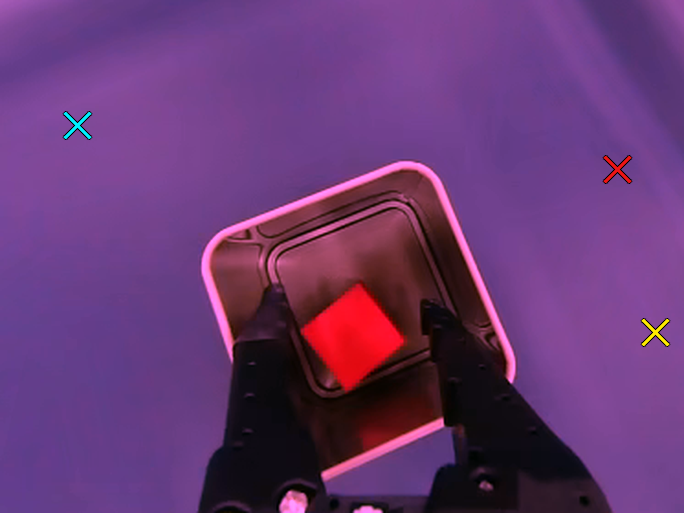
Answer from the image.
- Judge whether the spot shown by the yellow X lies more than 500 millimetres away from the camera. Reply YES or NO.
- NO
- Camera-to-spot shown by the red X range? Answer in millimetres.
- 239 millimetres
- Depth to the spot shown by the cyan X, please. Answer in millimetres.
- 255 millimetres
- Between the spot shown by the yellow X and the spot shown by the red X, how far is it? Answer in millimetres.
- 92 millimetres
